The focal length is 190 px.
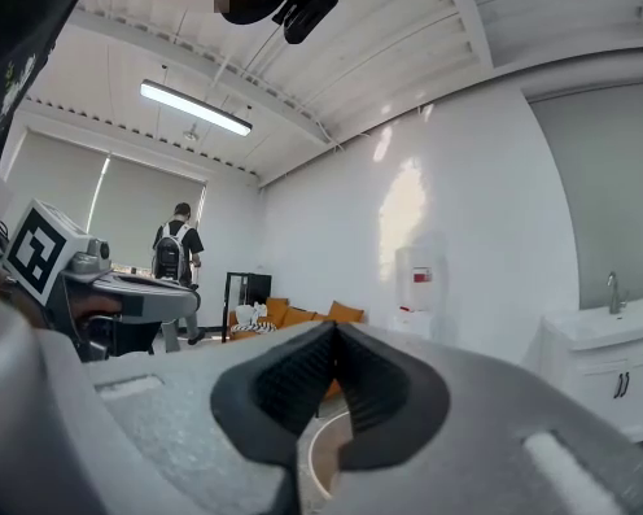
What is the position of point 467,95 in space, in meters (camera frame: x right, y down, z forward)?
(1.357, -1.468, 1.170)

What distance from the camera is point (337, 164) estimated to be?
2315mm

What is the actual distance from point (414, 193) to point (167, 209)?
350.8 centimetres

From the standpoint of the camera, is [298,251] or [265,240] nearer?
[298,251]

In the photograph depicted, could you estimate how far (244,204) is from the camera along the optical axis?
3471mm

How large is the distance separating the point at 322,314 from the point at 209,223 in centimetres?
238.1

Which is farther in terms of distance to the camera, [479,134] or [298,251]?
[298,251]

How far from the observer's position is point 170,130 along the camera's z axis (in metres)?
2.12

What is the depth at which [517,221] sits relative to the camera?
0.99 meters

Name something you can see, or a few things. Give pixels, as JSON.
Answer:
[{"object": "person", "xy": [182, 257]}]

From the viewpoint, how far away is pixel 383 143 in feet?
6.04

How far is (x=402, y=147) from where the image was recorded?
5.509 feet

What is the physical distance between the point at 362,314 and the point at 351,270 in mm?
455

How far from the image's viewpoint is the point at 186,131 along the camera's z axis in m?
1.75

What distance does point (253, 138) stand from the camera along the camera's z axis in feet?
7.95

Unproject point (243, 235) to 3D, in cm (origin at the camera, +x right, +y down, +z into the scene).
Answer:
(-141.5, -37.2, 342.8)

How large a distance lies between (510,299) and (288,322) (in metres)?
2.14

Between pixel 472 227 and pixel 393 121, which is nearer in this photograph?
pixel 472 227
